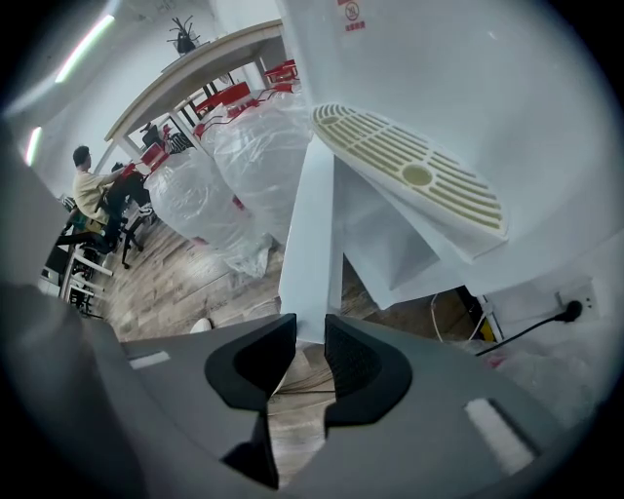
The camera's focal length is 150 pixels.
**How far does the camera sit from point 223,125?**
21.6cm.

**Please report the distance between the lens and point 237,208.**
43.8cm.

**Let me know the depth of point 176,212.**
30.9cm.

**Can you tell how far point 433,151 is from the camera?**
7.4cm.

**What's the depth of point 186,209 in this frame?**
31.6cm.

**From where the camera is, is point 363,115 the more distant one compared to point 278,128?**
Nope.

